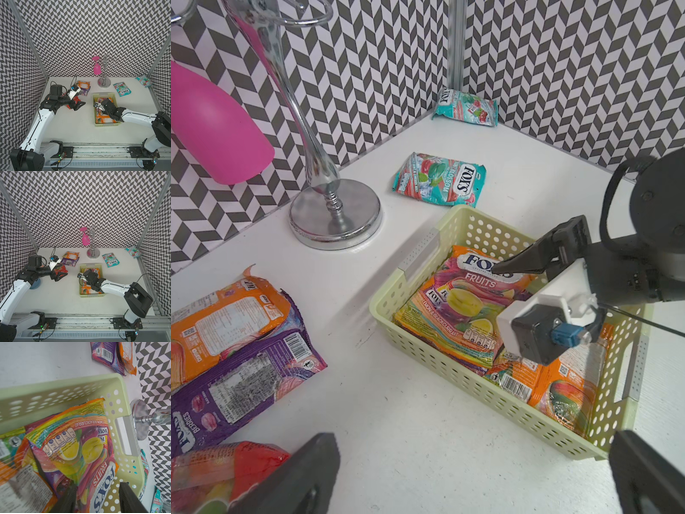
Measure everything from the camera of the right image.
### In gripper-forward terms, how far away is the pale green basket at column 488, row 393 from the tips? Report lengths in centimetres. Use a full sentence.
Along where the gripper points, the separation between its tips and the pale green basket at column 488, row 393 is 16.3 centimetres.

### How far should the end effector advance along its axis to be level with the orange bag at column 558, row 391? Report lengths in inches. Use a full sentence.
The along-axis distance from the fingertips to the orange bag at column 558, row 391 works out to 7.2 inches.

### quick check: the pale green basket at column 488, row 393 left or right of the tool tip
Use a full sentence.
Relative to the gripper, the pale green basket at column 488, row 393 is on the right.

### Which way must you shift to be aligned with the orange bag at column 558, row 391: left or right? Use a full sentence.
With respect to the fingers, the orange bag at column 558, row 391 is located on the right.

